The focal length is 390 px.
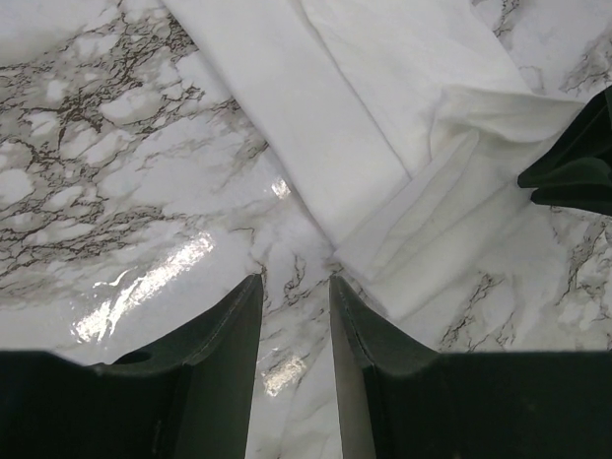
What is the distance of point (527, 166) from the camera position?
302 mm

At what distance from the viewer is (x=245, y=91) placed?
0.279 metres

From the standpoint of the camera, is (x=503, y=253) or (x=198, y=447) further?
(x=503, y=253)

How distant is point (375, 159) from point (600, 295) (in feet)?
0.743

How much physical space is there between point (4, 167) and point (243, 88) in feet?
0.537

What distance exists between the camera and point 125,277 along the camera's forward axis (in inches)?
9.93

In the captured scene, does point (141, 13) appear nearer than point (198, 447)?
No

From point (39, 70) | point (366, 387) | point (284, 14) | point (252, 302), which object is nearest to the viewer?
point (366, 387)

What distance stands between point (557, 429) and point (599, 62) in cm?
43.4

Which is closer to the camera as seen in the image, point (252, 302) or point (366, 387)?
point (366, 387)

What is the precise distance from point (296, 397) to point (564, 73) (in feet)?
1.158

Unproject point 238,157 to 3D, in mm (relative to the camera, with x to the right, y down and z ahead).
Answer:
(-48, -51, 275)

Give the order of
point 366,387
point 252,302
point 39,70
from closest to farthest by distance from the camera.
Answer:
point 366,387 → point 252,302 → point 39,70

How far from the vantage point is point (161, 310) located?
25.4 cm

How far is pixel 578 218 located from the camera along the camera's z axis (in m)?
0.323

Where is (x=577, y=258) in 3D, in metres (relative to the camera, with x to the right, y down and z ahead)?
(0.228, 0.025, 0.319)

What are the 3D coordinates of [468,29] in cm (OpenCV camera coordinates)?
(13.4, -16.5, 31.6)

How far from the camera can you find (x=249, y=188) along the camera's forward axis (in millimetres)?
274

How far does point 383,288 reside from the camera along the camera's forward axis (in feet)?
0.877

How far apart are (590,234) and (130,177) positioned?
36.9 cm

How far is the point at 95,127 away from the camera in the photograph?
0.259 metres

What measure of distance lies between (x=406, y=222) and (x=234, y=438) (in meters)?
0.198

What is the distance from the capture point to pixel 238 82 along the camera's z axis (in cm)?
27.9
